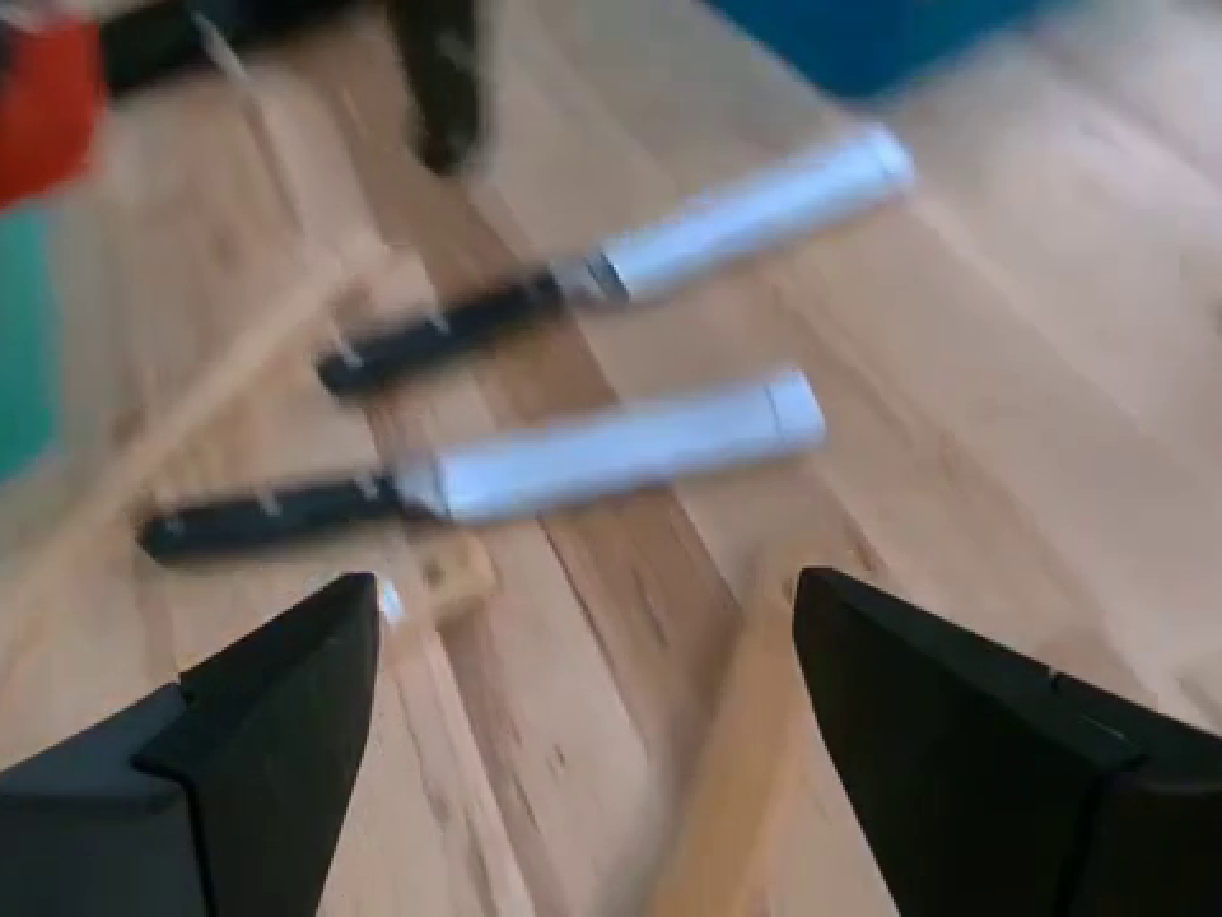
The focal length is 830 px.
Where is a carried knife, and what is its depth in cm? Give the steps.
Position in the image: (594, 457)
Edges: (150, 556), (818, 405)
Span in the image = √((818 - 150)² + (556 - 405)²) = 685 px
True span ≈ 23.4 cm
Depth = focal length · true span / span in the image = 830 · 23.4 / 685 = 28.4 cm
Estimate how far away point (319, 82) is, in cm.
44.8
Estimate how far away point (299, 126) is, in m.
0.430
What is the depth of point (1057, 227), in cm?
29.4
